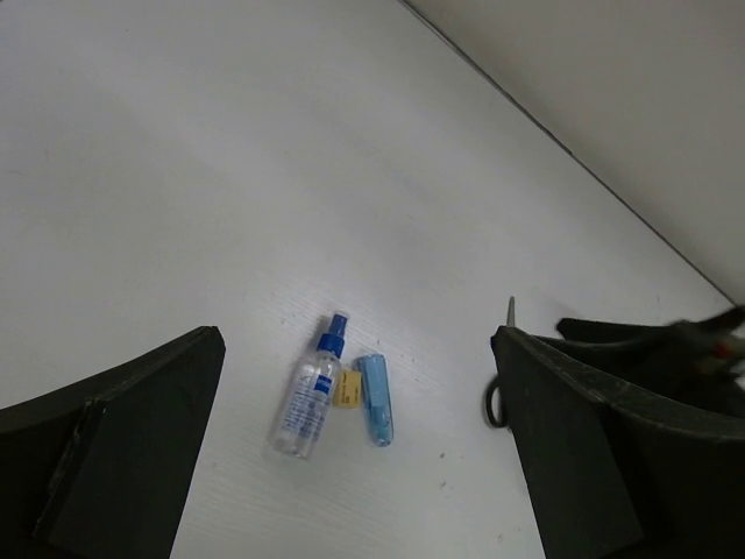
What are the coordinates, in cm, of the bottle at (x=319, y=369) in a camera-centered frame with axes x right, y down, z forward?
(-4.8, 7.1, 38.6)
